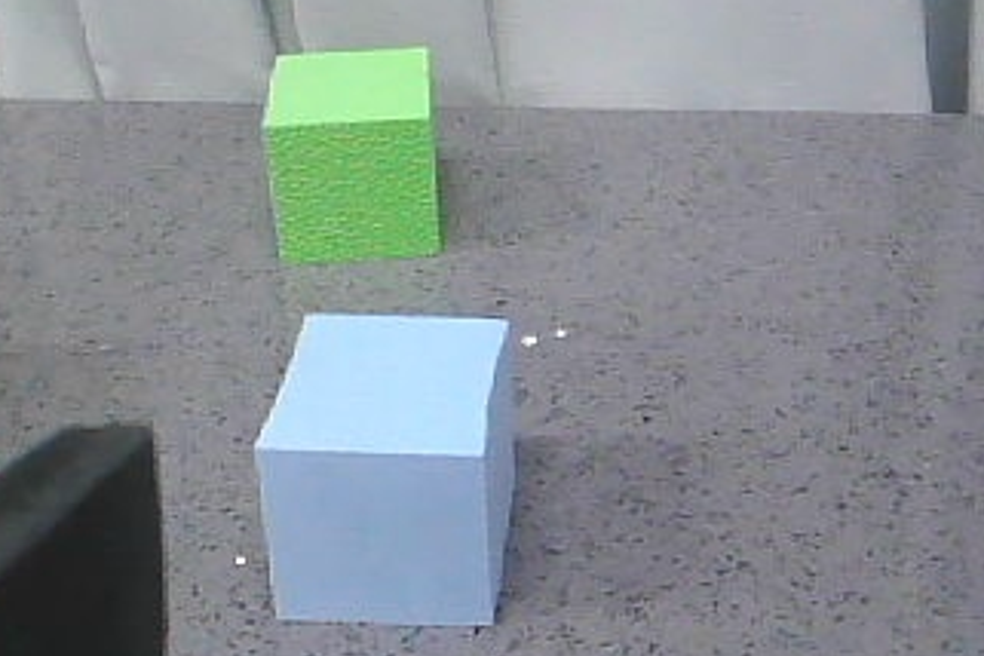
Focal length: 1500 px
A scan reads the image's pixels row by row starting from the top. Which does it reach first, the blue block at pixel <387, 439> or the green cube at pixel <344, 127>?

the green cube

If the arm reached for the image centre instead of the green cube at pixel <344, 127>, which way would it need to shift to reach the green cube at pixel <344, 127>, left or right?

left

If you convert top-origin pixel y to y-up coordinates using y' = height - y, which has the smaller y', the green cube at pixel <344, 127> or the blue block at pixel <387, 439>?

the blue block

